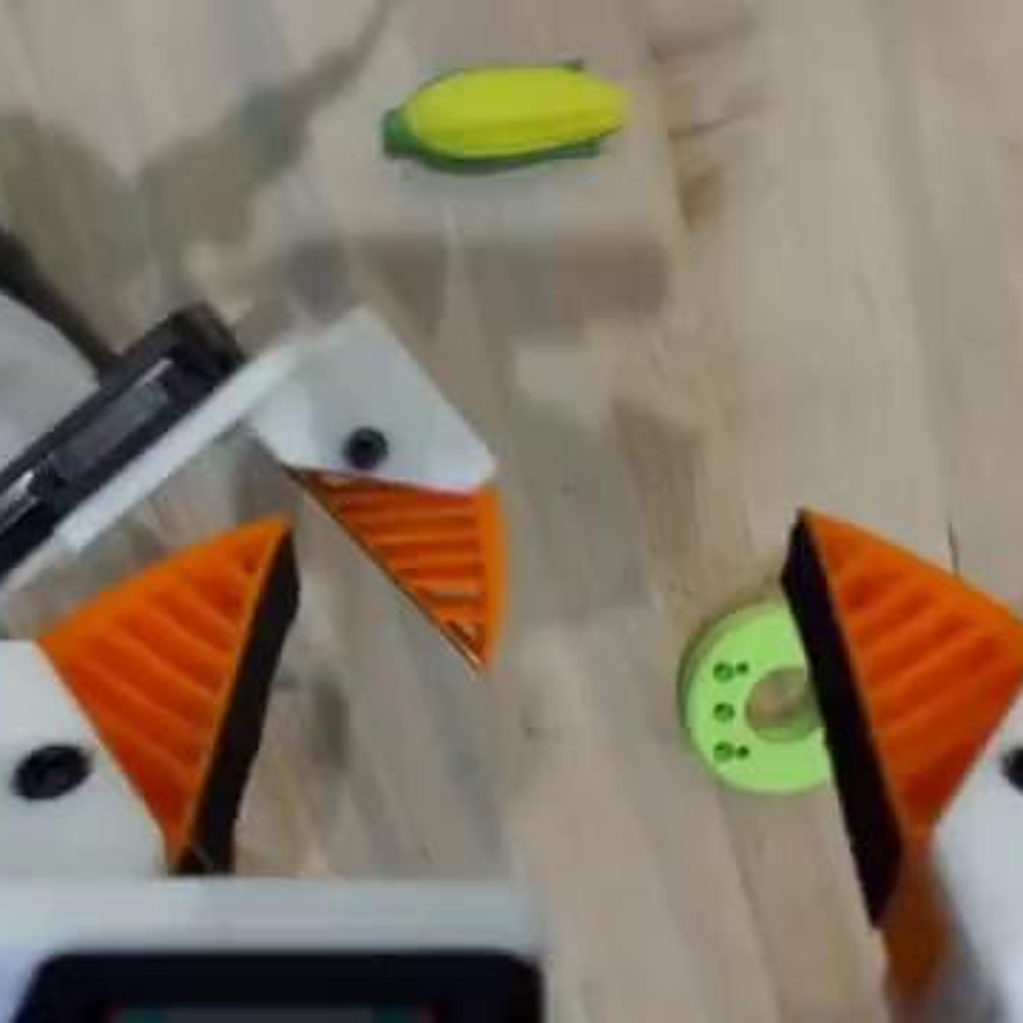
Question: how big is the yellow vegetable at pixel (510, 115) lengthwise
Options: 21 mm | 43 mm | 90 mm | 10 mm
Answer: 90 mm

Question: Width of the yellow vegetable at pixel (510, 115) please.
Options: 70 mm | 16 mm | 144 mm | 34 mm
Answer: 34 mm

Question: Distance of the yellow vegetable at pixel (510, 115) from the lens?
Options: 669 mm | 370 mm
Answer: 370 mm

